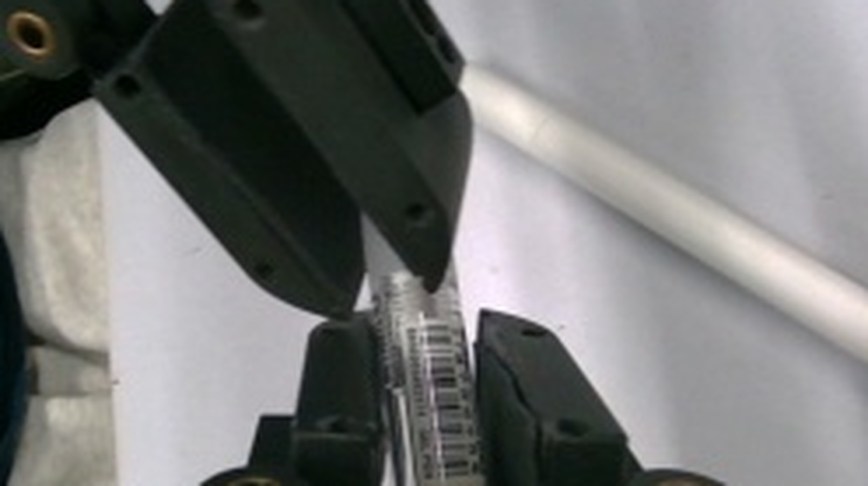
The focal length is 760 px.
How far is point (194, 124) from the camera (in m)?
0.080
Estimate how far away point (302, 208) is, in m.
0.091
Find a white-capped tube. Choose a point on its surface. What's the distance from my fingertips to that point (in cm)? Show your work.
Where the fingertips would meet: pixel (409, 359), depth ≈ 11.2 cm
White-capped tube: pixel (827, 302), depth ≈ 15.5 cm
Ahead = object depth - fingertip depth = 15.5 - 11.2 = 4.3 cm
Right of the fingertips ≈ 9.0 cm
Down from the fingertips ≈ -0.9 cm
Distance = √(ahead² + right² + down²) = √(4.3² + 9.0² + (-0.9)²) = 10.0 cm
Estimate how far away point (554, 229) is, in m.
0.188
